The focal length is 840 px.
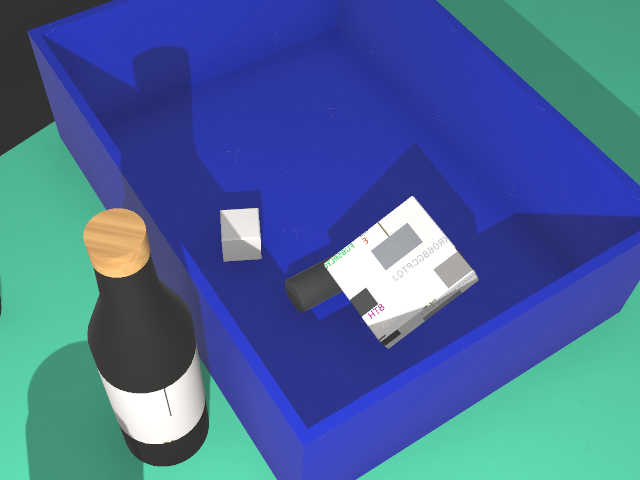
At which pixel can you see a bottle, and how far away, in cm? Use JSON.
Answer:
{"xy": [144, 344], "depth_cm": 45.7}

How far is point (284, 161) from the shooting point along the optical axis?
2.434 ft

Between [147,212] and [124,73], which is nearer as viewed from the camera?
[147,212]

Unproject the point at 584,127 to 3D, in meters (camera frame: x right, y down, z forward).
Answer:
(0.246, -0.105, 0.784)

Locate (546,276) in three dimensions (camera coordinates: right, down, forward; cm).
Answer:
(18.3, 2.9, 68.1)

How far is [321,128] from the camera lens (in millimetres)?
767

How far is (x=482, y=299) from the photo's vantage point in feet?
2.18

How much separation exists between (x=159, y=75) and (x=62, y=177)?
126 millimetres

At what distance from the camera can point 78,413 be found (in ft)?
1.97

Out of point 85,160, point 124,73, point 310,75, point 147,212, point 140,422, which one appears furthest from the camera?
point 310,75

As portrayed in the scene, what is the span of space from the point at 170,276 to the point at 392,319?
0.16m

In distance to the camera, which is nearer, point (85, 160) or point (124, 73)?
point (85, 160)

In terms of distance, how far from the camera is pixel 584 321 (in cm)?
62.5

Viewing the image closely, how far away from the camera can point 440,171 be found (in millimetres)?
742

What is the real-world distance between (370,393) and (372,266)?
0.458 ft

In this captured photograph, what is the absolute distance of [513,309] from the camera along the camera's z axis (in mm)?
524

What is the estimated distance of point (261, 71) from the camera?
0.81 m

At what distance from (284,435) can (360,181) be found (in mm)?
293
